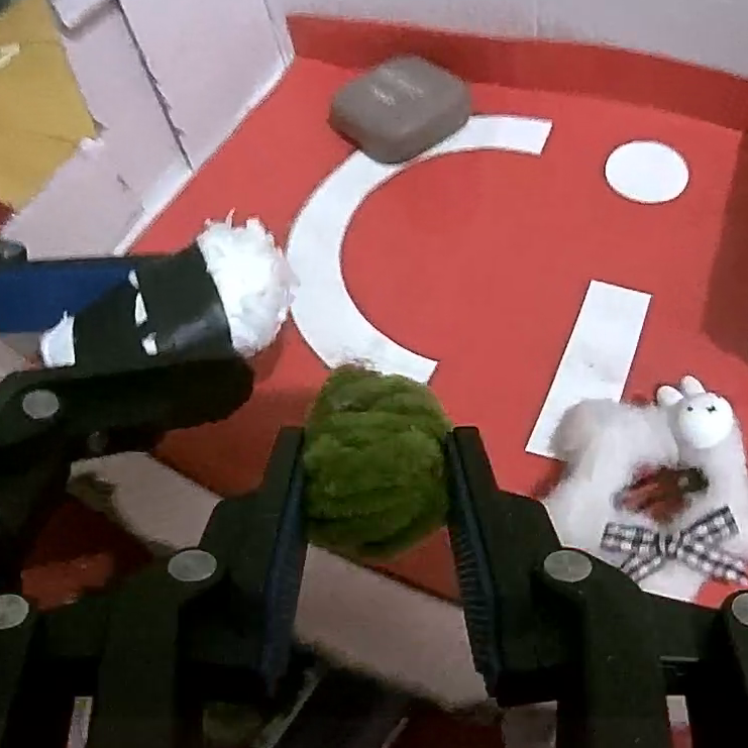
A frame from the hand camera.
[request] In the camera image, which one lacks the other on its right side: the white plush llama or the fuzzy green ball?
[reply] The white plush llama.
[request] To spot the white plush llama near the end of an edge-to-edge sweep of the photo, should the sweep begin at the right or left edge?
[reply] Left.
